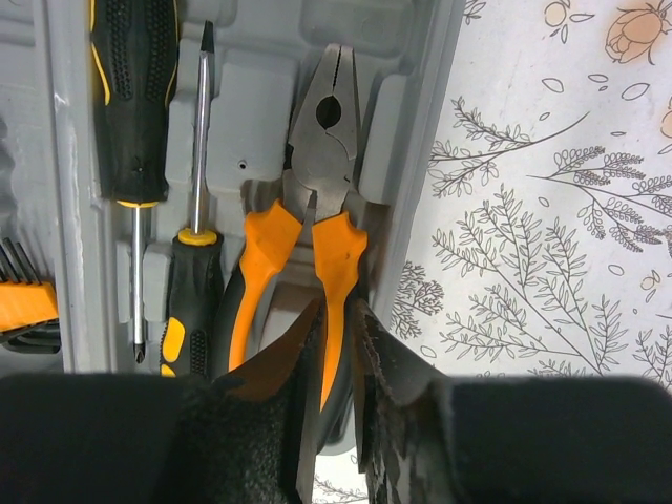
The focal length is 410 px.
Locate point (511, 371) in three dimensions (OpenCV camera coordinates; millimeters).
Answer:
(83, 55, 197)

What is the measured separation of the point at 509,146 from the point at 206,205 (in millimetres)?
119

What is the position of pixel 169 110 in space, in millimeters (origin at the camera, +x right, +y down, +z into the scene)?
(-58, -50, 140)

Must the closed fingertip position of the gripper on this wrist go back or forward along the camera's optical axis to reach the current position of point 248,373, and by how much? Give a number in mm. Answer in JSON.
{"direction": "back", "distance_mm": 69}

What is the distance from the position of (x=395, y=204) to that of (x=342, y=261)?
0.029 m

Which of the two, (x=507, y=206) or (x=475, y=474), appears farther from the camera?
(x=507, y=206)

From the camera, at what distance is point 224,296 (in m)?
0.159

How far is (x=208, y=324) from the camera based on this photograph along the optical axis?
0.534ft

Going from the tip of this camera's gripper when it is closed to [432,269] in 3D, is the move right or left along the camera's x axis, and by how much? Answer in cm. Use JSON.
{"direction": "right", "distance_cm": 4.1}

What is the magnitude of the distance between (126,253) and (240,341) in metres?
0.056

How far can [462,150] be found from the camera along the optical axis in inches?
6.34

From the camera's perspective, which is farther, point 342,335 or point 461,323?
point 461,323

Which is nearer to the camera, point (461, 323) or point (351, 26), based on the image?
point (351, 26)

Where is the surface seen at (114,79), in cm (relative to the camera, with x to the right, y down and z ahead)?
(-7.2, -5.7, 13.0)

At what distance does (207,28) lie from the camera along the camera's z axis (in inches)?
5.17

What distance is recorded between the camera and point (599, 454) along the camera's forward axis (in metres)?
0.029

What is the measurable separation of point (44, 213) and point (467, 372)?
19.8 centimetres

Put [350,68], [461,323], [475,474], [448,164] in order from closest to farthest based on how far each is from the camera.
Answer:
[475,474] → [350,68] → [448,164] → [461,323]

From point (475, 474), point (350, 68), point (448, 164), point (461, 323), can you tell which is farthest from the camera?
point (461, 323)

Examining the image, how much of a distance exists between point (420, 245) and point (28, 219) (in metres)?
0.160

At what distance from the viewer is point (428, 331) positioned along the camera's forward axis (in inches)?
7.48

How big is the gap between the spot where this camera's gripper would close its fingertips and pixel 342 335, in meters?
0.014

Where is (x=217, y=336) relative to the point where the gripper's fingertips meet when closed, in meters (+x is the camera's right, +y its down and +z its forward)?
(-0.047, 0.013, 0.012)

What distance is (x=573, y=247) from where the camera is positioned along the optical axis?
174mm

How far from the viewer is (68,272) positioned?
0.526ft

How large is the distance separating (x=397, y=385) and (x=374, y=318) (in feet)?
0.157

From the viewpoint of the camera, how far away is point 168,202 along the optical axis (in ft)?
0.513
